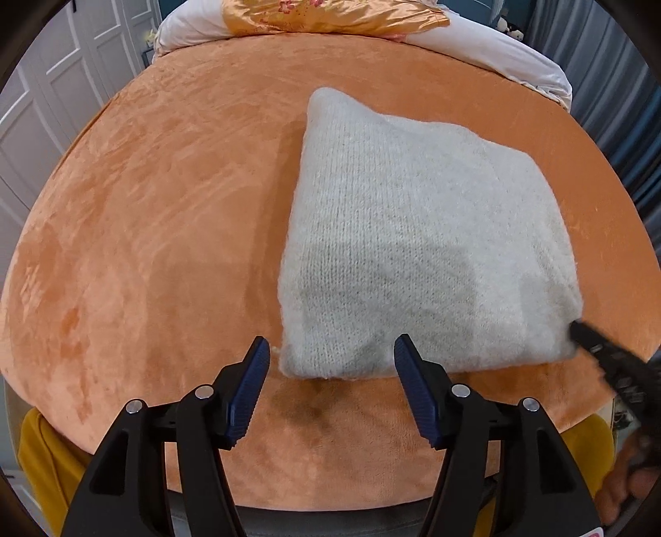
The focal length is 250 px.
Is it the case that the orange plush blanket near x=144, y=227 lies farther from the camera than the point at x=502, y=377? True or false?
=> True.
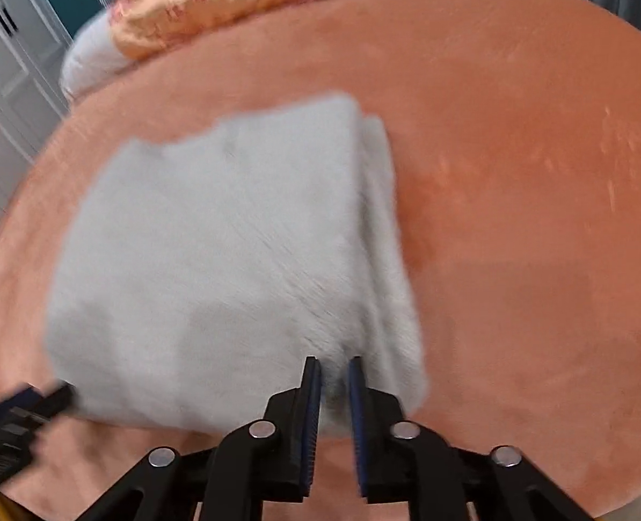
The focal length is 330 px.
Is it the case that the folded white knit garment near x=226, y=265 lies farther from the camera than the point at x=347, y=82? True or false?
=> False.
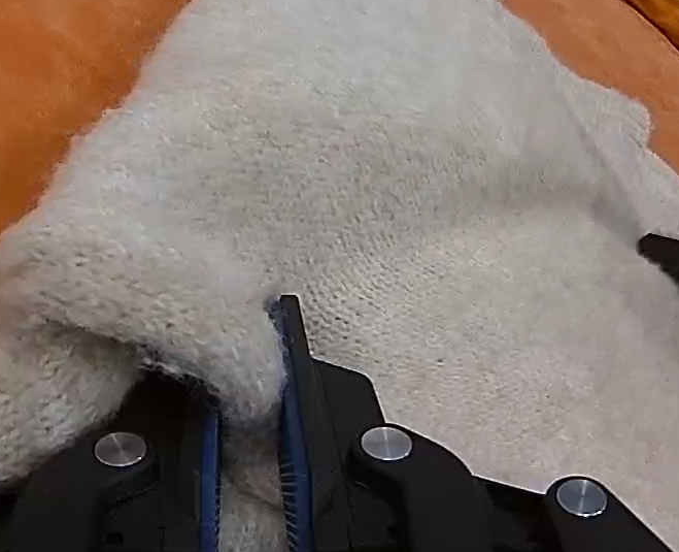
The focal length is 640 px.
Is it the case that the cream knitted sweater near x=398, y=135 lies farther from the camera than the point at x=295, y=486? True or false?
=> True.
